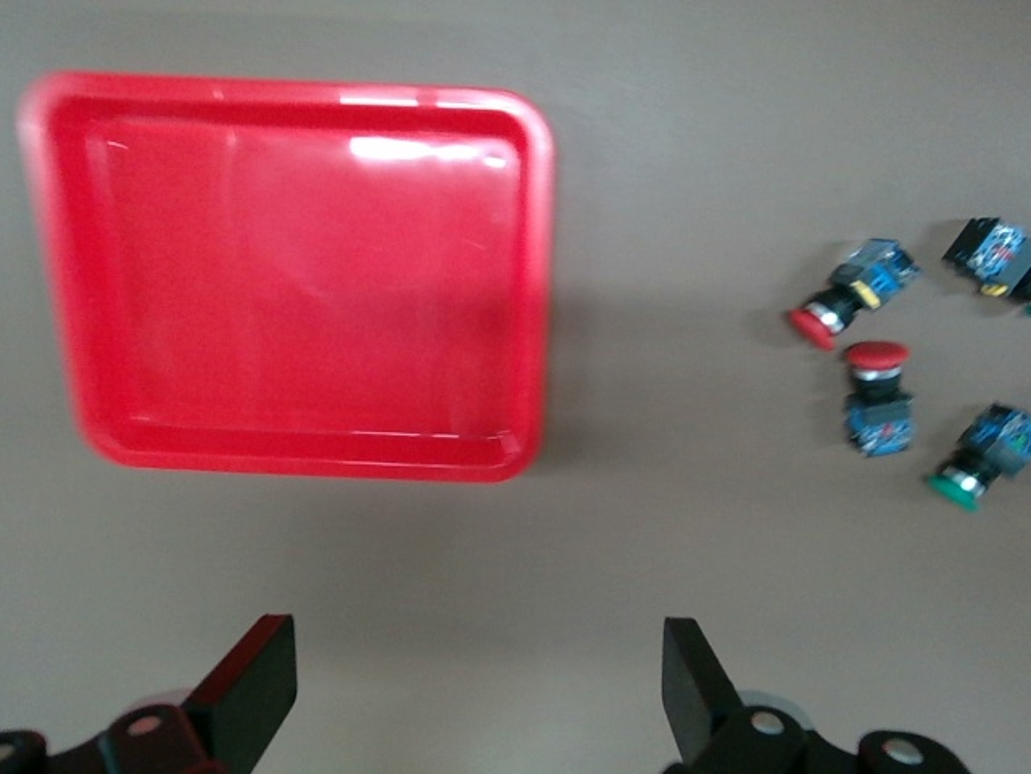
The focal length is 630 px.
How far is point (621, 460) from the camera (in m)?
0.482
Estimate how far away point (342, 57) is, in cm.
40.2
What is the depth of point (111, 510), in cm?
49.6
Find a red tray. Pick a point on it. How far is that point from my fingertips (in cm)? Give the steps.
Where the fingertips would meet: pixel (481, 630), depth ≈ 16.4 cm
Red tray: pixel (540, 291), depth ≈ 41.9 cm
Forward = object depth - fingertip depth = 41.9 - 16.4 = 25.5 cm
Right of the fingertips ≈ 2.4 cm
Down from the fingertips ≈ -13.1 cm
Straight-line distance = √(forward² + right² + down²) = √(25.5² + 2.4² + (-13.1)²) = 28.8 cm
